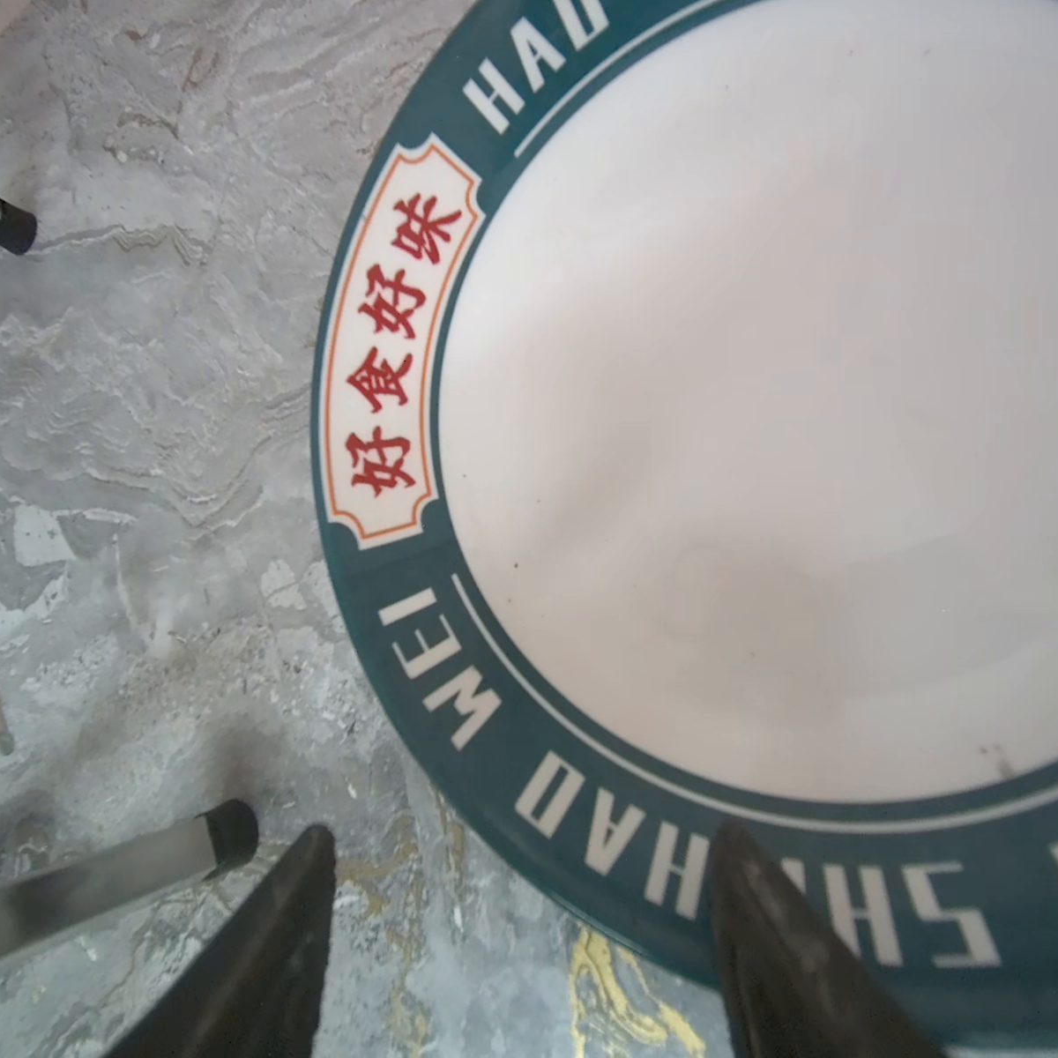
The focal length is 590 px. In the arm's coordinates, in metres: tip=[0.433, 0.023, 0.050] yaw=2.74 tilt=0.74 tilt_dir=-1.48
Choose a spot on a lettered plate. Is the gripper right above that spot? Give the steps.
Lettered plate: at (865, 350)
Spot straight below the gripper: (547, 827)
Error right in the image ≈ 0.061 m
Error up in the image ≈ 0.084 m
Image right, in the arm's axes = (cos(yaw), sin(yaw)) = (cos(2.74), sin(2.74)) = (-0.920, 0.391)
Image up, in the arm's axes = (-sin(yaw), cos(yaw)) = (-0.391, -0.920)
Move = error right · image right + error up · image up = 0.061 · (-0.920, 0.391) + 0.084 · (-0.391, -0.920) = (-0.089, -0.053) m
New position = tip + move = (0.433, 0.023) + (-0.089, -0.053) = (0.344, -0.030) m
Distance to move = √((-0.089)² + (-0.053)²) = 0.104 m
Lined up (within 0.02 m)? 0.104 ≥ 0.02, so no
